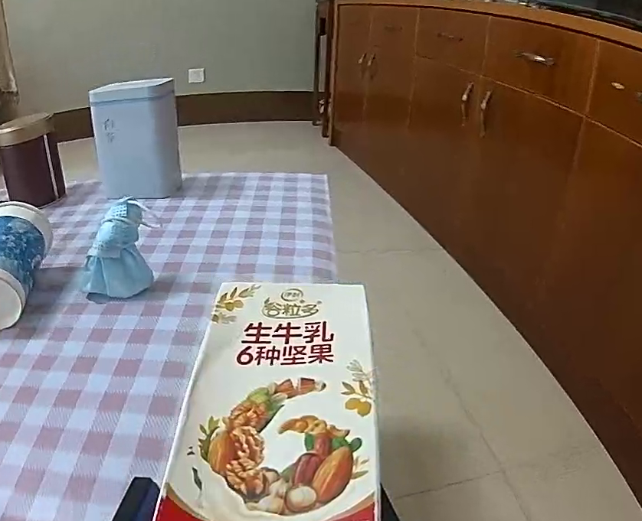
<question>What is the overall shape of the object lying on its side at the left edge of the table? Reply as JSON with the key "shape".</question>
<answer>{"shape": "tapered cylinder"}</answer>
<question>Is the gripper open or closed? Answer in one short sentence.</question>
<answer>The gripper is open, with its jaws apart around a carton.</answer>
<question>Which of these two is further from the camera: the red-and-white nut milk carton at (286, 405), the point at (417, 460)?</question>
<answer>The point at (417, 460), by depth.</answer>
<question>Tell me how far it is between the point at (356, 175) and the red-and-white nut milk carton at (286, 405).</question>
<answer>It's about 74.9 inches.</answer>
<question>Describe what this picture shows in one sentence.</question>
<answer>A carton with pictures of nuts is in front of the camera beside a checkered tablecloth holding a few containers and a small blue bundle, with a long wooden cabinet along the right side of the room.</answer>
